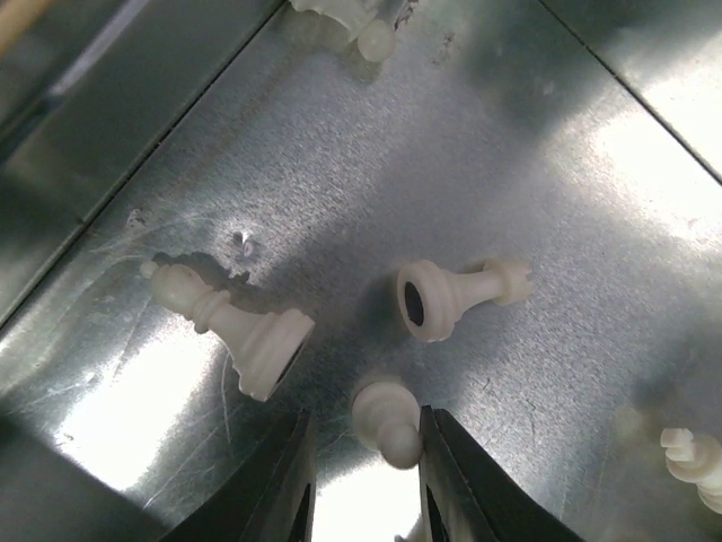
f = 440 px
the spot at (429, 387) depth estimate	10.8 centimetres
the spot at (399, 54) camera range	10.4 centimetres
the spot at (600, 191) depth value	11.3 centimetres
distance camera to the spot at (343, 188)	10.4 centimetres
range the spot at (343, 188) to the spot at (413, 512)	8.1 centimetres
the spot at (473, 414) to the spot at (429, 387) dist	1.4 centimetres
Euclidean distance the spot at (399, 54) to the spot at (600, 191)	6.1 centimetres
